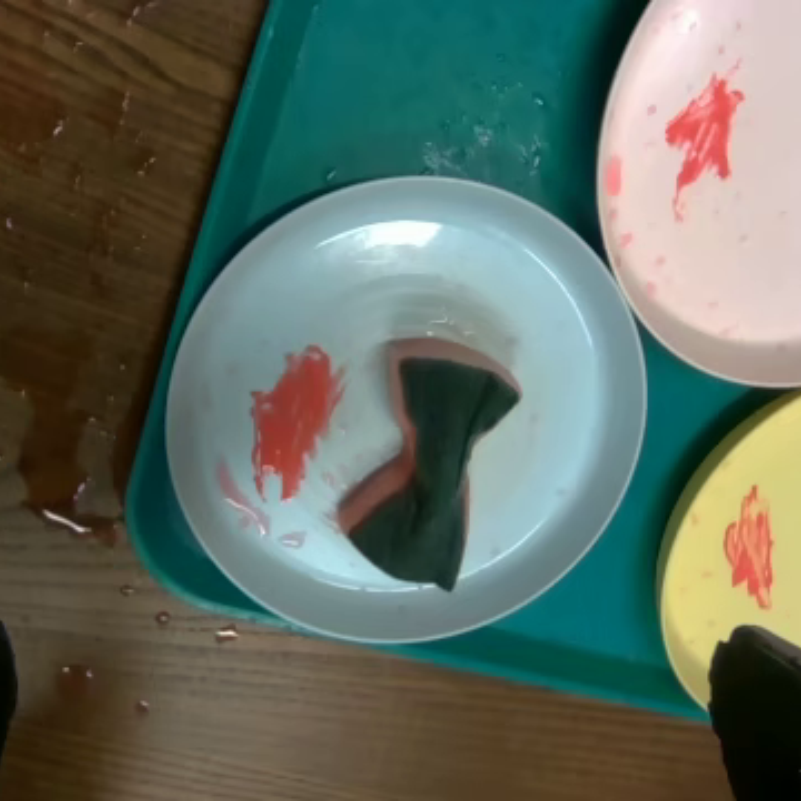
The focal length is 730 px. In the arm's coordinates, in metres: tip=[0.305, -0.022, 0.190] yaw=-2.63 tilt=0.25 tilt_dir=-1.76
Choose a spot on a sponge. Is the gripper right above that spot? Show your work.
Sponge: at (455, 390)
Where the gripper would land: (281, 359)
Error right in the image ≈ 0.061 m
Error up in the image ≈ -0.006 m
Image right, in the arm's axes = (cos(yaw), sin(yaw)) = (cos(-2.63), sin(-2.63)) = (-0.872, -0.490)
Image up, in the arm's axes = (-sin(yaw), cos(yaw)) = (0.490, -0.872)
Move = error right × image right + error up × image up = 0.061 × (-0.872, -0.490) + (-0.006) × (0.490, -0.872) = (-0.056, -0.025) m
New position = tip + move = (0.305, -0.022) + (-0.056, -0.025) = (0.249, -0.047) m
Length of the move = √((-0.056)² + (-0.025)²) = 0.061 m
Lined up (within 0.02 m)? 0.061 ≥ 0.02, so no
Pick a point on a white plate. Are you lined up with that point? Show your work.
White plate: at (414, 256)
Where the gripper would land: (281, 359)
Error right in the image ≈ 0.051 m
Error up in the image ≈ 0.039 m
Image right, in the arm's axes = (cos(yaw), sin(yaw)) = (cos(-2.63), sin(-2.63)) = (-0.872, -0.490)
Image up, in the arm's axes = (-sin(yaw), cos(yaw)) = (0.490, -0.872)
Move = error right × image right + error up × image up = 0.051 × (-0.872, -0.490) + 0.039 × (0.490, -0.872) = (-0.025, -0.059) m
New position = tip + move = (0.305, -0.022) + (-0.025, -0.059) = (0.280, -0.081) m
Length of the move = √((-0.025)² + (-0.059)²) = 0.064 m
Lined up (within 0.02 m)? 0.064 ≥ 0.02, so no
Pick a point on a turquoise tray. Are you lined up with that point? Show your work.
Turquoise tray: at (399, 87)
Where the gripper would land: (281, 359)
Error right in the image ≈ 0.044 m
Error up in the image ≈ 0.099 m
Image right, in the arm's axes = (cos(yaw), sin(yaw)) = (cos(-2.63), sin(-2.63)) = (-0.872, -0.490)
Image up, in the arm's axes = (-sin(yaw), cos(yaw)) = (0.490, -0.872)
Move = error right × image right + error up × image up = 0.044 × (-0.872, -0.490) + 0.099 × (0.490, -0.872) = (0.010, -0.108) m
New position = tip + move = (0.305, -0.022) + (0.010, -0.108) = (0.315, -0.130) m
Length of the move = √(0.010² + (-0.108)²) = 0.108 m
Lined up (within 0.02 m)? 0.108 ≥ 0.02, so no
